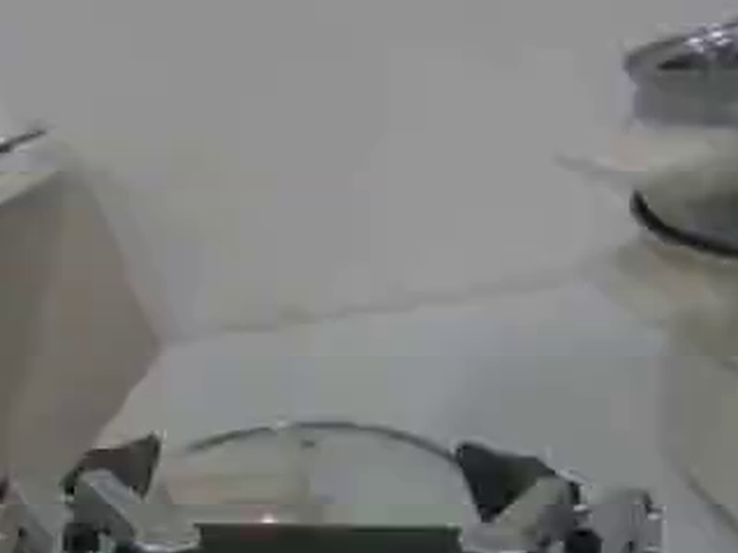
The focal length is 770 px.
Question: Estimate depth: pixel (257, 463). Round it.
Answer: ~51cm

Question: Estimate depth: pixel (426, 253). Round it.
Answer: ~74cm

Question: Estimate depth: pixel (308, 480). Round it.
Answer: ~48cm

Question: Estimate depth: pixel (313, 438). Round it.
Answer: ~54cm

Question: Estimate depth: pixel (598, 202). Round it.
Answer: ~71cm

